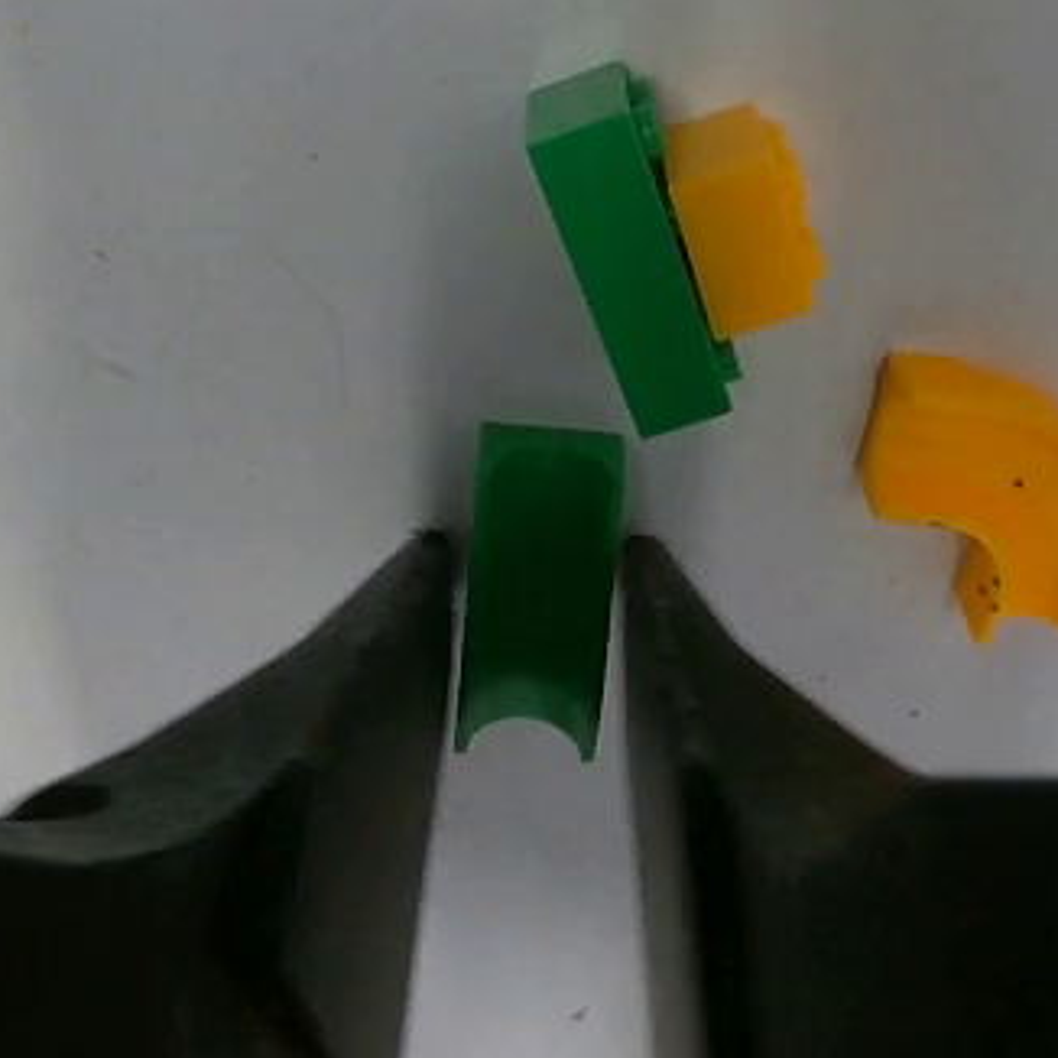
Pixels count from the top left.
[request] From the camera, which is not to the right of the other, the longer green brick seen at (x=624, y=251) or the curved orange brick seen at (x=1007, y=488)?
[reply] the longer green brick
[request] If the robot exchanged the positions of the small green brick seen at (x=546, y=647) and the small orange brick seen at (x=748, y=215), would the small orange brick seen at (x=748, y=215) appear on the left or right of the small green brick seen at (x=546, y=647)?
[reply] left
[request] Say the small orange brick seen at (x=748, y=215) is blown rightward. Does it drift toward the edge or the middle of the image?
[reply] the edge
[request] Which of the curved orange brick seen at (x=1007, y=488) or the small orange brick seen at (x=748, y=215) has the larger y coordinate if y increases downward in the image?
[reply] the curved orange brick
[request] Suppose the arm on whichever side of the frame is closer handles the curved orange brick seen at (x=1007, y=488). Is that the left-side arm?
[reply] no
